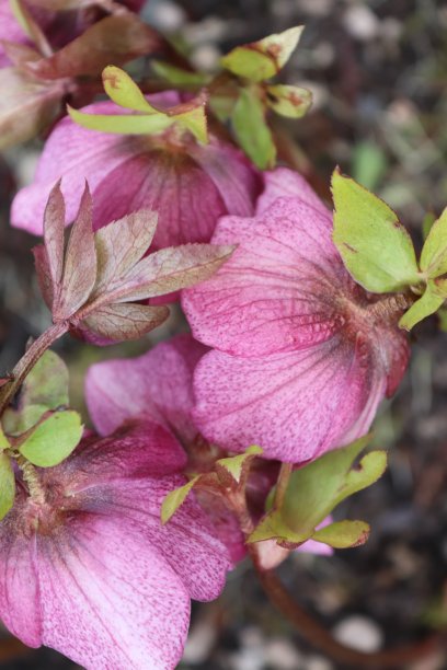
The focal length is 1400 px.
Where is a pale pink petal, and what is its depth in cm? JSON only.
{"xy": [286, 400], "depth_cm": 27.5}
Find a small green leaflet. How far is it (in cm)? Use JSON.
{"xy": [323, 497], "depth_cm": 28.3}
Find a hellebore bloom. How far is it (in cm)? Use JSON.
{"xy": [290, 333], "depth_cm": 26.9}
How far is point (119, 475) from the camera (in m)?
0.27
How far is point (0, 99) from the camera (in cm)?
30.0
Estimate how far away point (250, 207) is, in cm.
30.0
